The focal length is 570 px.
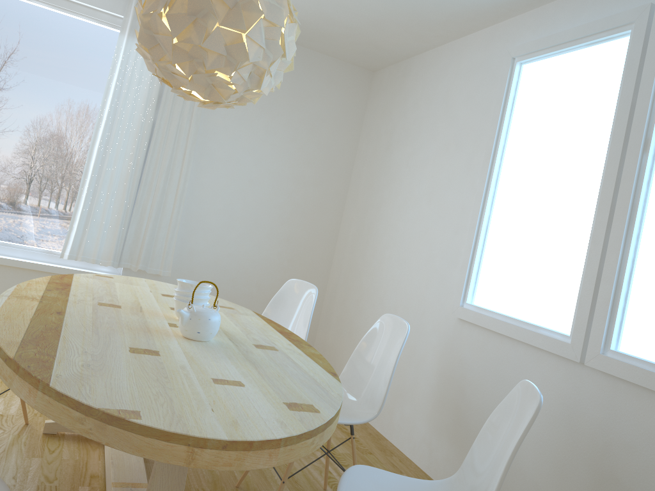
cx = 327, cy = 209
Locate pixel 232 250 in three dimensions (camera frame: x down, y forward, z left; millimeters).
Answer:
(332, 4642, 779)

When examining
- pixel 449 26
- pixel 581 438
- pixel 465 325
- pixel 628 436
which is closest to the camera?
pixel 628 436

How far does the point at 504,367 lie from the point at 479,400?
0.25 m

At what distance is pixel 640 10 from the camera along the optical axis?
8.15ft

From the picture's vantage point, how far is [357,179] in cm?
490

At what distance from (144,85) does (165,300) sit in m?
2.17

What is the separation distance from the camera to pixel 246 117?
183 inches

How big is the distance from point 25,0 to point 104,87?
780 mm

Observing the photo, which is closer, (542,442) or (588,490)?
(588,490)

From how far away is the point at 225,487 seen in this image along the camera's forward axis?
252 cm

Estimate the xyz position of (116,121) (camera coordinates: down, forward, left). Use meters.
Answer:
(-0.65, 4.18, 1.56)

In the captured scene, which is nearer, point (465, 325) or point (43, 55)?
point (465, 325)

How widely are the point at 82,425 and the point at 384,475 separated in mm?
1034

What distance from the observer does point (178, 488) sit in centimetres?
162

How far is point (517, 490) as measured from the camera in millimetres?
2586

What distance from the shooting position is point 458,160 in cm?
358

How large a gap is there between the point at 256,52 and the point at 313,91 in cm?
283

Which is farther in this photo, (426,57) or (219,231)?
(219,231)

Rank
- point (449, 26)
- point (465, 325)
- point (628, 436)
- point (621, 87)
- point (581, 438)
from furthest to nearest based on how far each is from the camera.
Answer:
point (449, 26), point (465, 325), point (621, 87), point (581, 438), point (628, 436)

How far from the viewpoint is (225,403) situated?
1429 mm

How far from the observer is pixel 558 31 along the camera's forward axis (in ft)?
9.85

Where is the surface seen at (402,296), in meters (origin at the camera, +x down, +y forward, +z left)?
(0.59, 3.83, -0.51)

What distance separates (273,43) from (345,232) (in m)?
2.93
